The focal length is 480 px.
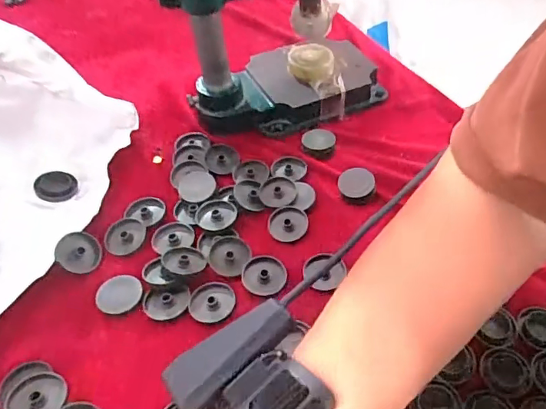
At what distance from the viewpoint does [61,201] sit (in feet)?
1.449

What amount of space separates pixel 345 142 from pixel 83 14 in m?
0.510

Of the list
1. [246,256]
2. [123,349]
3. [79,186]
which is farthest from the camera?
[79,186]

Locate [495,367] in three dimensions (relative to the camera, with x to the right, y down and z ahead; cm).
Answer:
(14.9, 10.9, 30.8)

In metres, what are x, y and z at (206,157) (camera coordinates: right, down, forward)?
(-0.061, -0.045, 0.470)

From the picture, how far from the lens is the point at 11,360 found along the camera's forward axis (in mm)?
351

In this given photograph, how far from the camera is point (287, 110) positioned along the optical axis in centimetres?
49.6

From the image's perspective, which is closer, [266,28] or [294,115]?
[294,115]

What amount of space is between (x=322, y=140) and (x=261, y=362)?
0.908 feet

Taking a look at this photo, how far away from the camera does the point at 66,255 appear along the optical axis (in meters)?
0.396

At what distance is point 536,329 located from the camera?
325mm

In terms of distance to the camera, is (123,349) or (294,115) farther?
(294,115)

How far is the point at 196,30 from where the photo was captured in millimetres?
442

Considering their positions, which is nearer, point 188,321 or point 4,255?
point 188,321

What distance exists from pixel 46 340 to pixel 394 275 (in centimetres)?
25.7

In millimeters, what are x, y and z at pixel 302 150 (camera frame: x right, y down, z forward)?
(30, -53, 472)

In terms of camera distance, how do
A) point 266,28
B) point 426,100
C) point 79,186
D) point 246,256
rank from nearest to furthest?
1. point 246,256
2. point 79,186
3. point 426,100
4. point 266,28

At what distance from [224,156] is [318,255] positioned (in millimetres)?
145

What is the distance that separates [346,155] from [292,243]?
4.54 inches

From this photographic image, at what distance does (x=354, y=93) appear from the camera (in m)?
0.509

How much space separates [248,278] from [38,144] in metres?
0.273

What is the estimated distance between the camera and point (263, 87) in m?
0.512

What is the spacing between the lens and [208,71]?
18.64 inches
